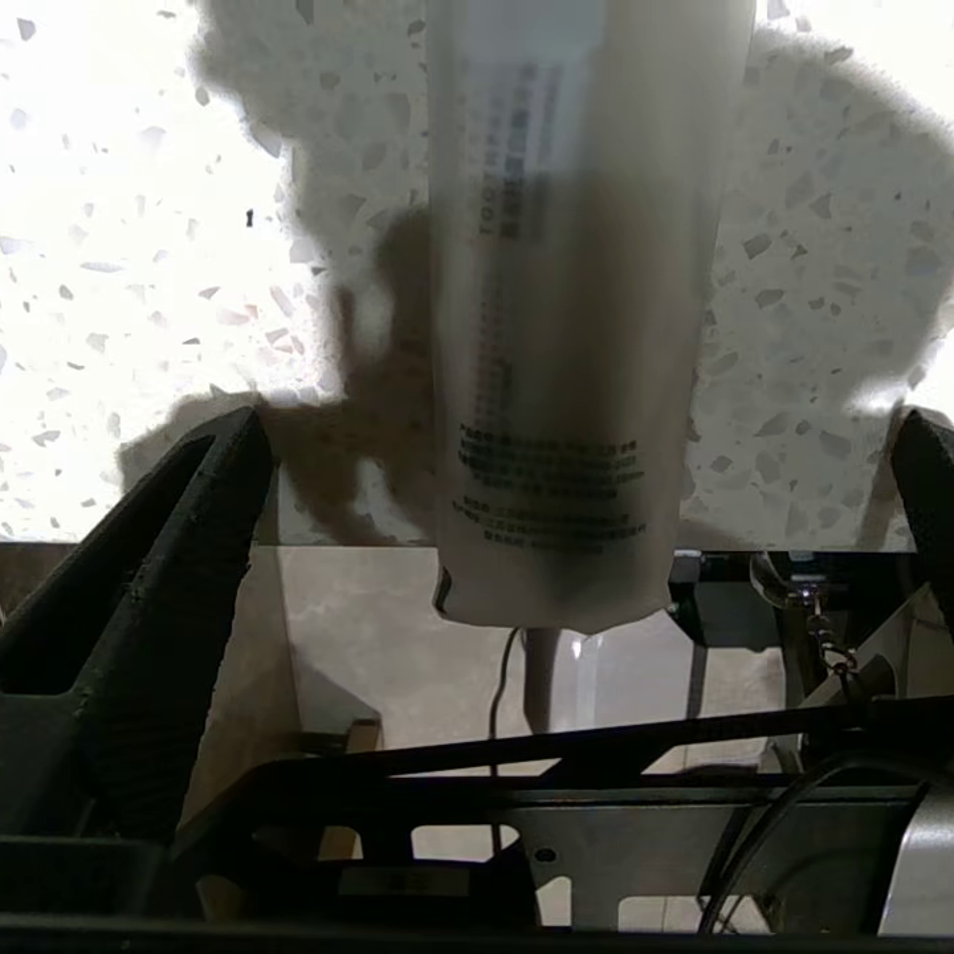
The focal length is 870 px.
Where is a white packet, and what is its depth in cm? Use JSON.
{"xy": [586, 88], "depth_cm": 9.3}
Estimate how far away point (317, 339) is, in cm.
12.4
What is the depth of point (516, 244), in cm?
10.3
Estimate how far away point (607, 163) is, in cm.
9.8
